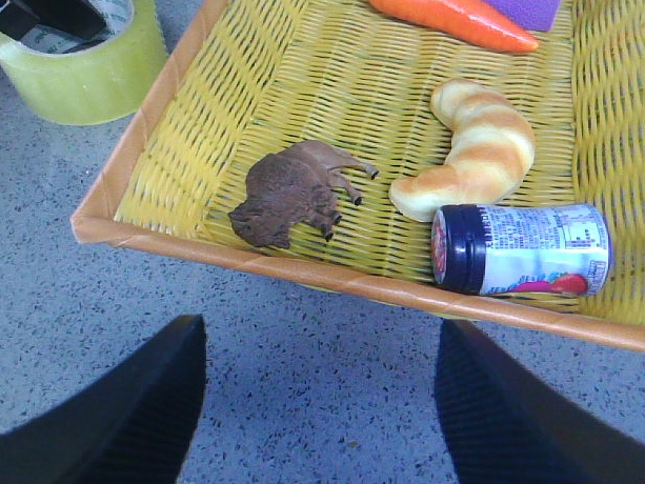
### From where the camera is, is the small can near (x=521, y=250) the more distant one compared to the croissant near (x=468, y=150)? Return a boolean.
False

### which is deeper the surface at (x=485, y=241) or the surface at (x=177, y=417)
surface at (x=485, y=241)

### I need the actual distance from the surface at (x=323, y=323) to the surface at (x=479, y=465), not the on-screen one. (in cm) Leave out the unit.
19.4

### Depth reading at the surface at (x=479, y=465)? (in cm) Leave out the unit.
9.4

